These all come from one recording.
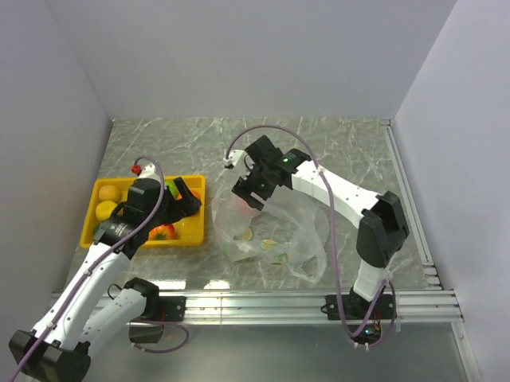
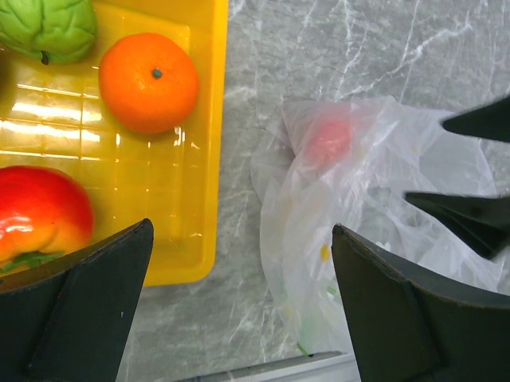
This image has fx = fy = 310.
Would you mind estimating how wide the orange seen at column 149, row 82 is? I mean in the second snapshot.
Approximately 73 mm
